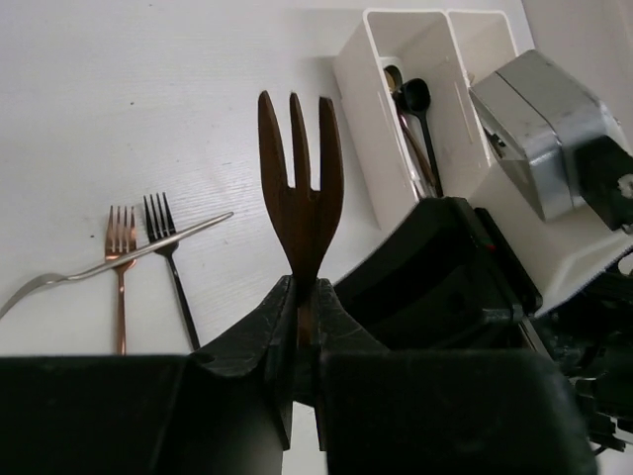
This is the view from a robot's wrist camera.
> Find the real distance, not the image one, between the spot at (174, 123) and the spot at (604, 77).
about 30 inches
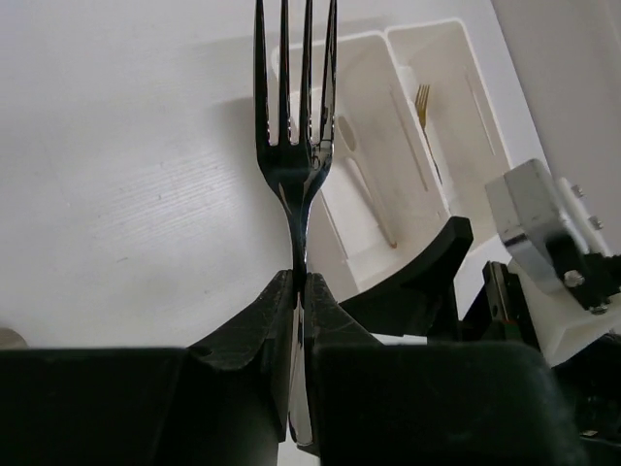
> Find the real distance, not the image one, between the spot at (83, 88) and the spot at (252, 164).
about 7 inches
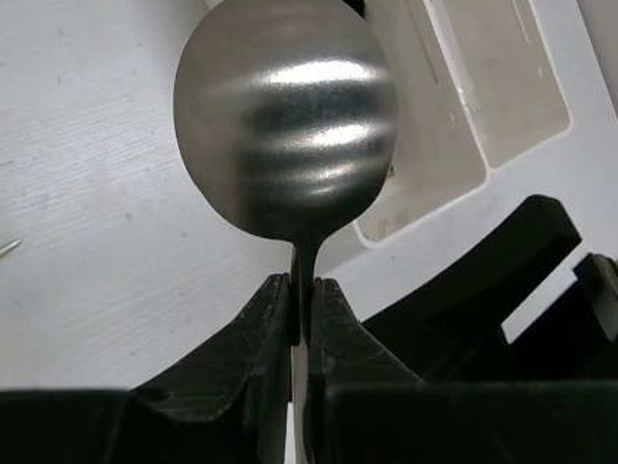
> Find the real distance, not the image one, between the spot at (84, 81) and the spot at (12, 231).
about 4 inches
